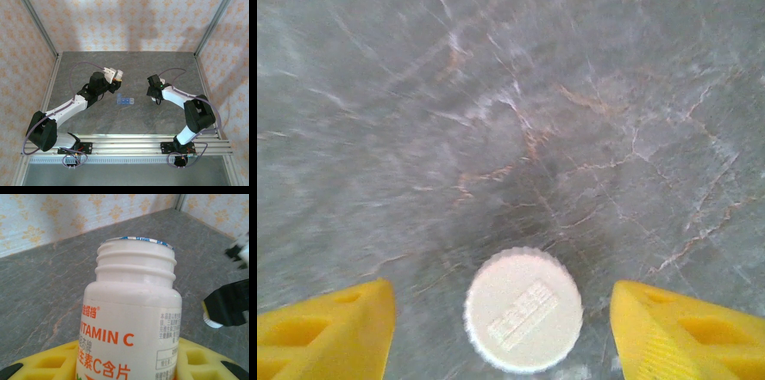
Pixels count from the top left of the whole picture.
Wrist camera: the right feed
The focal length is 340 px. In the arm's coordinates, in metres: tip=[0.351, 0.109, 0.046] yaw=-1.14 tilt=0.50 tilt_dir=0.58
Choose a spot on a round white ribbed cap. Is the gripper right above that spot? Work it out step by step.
Round white ribbed cap: at (523, 308)
Where the gripper would land: (508, 274)
Offset right in the picture ≈ 0.005 m
Offset up in the picture ≈ -0.012 m
Picture right, in the arm's axes = (cos(yaw), sin(yaw)) = (cos(-1.14), sin(-1.14)) = (0.418, -0.909)
Picture up, in the arm's axes = (-sin(yaw), cos(yaw)) = (0.909, 0.418)
Move = offset right × picture right + offset up × picture up = 0.005 × (0.418, -0.909) + (-0.012) × (0.909, 0.418) = (-0.009, -0.010) m
New position = tip + move = (0.351, 0.109) + (-0.009, -0.010) = (0.342, 0.099) m
Distance to move = √((-0.009)² + (-0.010)²) = 0.013 m
Lined up (within 0.02 m)? 0.013 < 0.02, so yes
